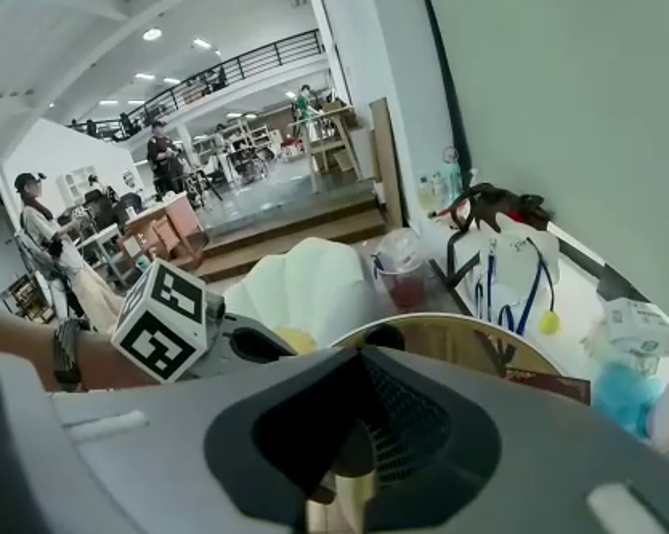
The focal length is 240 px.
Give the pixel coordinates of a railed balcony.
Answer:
(243, 61)

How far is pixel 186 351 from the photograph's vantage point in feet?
0.639

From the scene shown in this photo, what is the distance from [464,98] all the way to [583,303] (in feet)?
2.998

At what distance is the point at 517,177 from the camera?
665 mm

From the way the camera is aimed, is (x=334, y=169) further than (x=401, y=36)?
Yes

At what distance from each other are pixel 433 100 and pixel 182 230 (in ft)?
8.336

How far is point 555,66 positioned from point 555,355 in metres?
0.689

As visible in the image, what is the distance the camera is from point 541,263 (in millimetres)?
456

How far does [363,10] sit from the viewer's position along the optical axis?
0.873m

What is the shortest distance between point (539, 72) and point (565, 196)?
0.344m

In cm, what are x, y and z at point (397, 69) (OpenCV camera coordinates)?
(27.0, -89.8, 86.7)

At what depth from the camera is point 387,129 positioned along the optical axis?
53.79 inches

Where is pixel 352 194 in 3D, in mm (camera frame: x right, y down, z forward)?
(166, -702, 2286)

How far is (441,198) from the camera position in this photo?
1.100m

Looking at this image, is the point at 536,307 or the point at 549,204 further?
the point at 549,204

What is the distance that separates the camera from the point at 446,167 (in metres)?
0.997

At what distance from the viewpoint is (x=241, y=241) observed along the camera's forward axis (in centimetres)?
236.0

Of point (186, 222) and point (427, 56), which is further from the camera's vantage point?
point (186, 222)
